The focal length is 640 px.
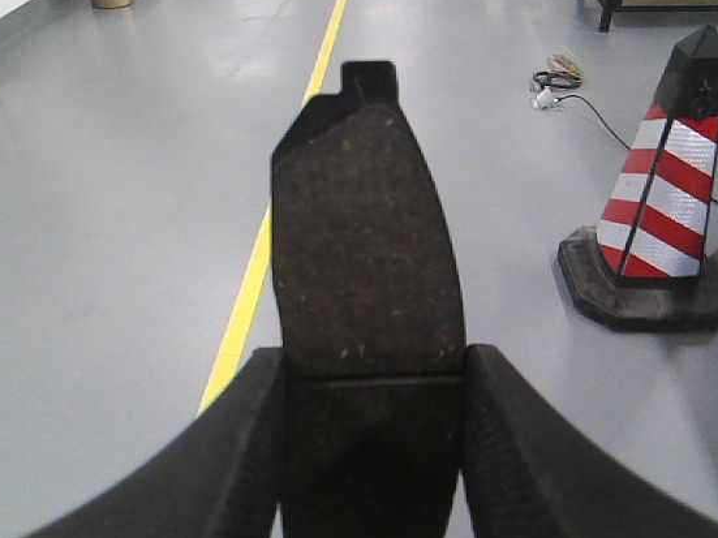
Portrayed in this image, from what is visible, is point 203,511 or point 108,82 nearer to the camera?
point 203,511

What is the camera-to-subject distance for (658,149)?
1392 mm

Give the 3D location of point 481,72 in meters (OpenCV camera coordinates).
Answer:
(0.551, -0.887, 2.842)

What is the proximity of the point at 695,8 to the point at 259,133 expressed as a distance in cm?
228.9

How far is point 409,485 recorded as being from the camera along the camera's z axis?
0.125 metres

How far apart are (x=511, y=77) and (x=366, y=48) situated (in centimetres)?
75.4

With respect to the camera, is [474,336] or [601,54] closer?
[474,336]

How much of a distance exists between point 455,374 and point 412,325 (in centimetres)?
1.2

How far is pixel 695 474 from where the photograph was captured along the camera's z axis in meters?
1.264

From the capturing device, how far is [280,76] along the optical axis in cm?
286.7

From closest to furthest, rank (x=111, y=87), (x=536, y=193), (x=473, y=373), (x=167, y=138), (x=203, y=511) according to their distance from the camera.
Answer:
(x=203, y=511) < (x=473, y=373) < (x=536, y=193) < (x=167, y=138) < (x=111, y=87)

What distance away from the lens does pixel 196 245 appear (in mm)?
1888

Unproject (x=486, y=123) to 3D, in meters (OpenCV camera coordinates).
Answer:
(0.496, -0.567, 2.457)

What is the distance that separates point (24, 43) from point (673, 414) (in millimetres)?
3452

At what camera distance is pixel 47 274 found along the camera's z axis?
5.939 feet

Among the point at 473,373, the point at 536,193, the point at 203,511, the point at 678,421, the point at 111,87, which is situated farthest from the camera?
the point at 111,87

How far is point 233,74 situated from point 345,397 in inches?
117.19

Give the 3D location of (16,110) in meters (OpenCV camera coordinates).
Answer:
(-1.421, -0.663, 2.690)

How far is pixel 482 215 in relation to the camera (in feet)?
6.466

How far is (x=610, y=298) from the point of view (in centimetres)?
156.8

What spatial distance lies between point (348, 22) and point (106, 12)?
4.757 feet

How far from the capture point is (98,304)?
1705mm
